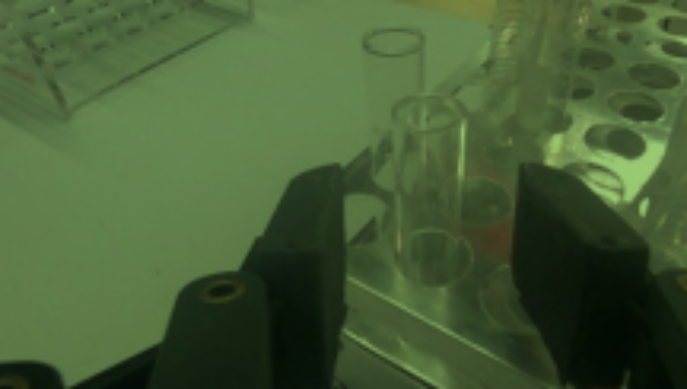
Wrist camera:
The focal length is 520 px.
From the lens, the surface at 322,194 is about 9.5 centimetres away.
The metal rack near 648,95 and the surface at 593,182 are 5.5 centimetres apart.
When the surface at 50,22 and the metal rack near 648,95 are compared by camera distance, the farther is the surface at 50,22.
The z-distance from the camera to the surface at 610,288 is 7.2 centimetres.
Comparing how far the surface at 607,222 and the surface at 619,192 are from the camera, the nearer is the surface at 607,222.
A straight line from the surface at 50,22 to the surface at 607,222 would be 30.1 centimetres long.
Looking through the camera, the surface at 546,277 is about 8.5 centimetres away.
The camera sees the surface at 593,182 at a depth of 14.0 centimetres.
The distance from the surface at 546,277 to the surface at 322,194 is 4.2 centimetres.
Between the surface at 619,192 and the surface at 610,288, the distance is 7.7 centimetres.
